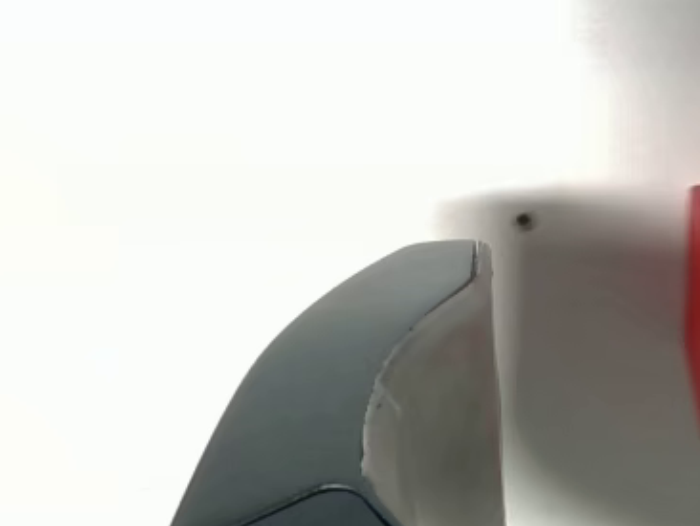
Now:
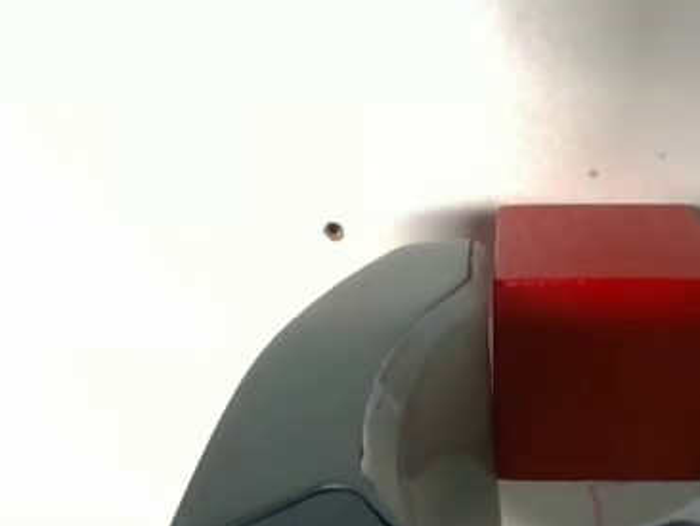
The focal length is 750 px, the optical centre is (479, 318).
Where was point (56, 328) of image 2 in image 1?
[259, 304]
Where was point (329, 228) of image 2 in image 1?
[519, 220]
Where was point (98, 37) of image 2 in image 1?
[326, 40]
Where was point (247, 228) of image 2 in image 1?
[444, 215]
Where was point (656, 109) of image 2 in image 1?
out of view
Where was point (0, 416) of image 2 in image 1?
[200, 383]
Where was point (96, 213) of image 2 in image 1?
[307, 199]
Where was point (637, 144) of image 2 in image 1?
out of view
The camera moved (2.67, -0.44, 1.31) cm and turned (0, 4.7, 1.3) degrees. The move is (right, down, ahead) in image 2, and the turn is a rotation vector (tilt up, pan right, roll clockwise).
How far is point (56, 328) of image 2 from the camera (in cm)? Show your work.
Same point in image 1: (259, 304)
Lens distortion: small
Without the rotation = (259, 304) rotated by (0, -4.7, -1.3) degrees = (190, 309)
Parallax in x = 190 − 56 = 134 px
Pixels from centre = 190 − 479 = -289 px
Depth = (focal length × move right − pixels from centre × move ahead) / parallax = (750 × 2.67 − (-289) × 1.31) / 134 = (2002.5 − (-378.59)) / 134 = 2381.09 / 134 = 17.8 cm
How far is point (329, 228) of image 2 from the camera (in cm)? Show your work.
Same point in image 1: (519, 220)
Lens distortion: small
Without the rotation = (519, 220) rotated by (0, -4.7, -1.3) degrees = (455, 220)
Parallax in x = 455 − 329 = 126 px
Pixels from centre = 455 − 479 = -24 px
Depth = (focal length × move right − pixels from centre × move ahead) / parallax = (750 × 2.67 − (-24) × 1.31) / 126 = (2002.5 − (-31.44)) / 126 = 2033.94 / 126 = 16.1 cm
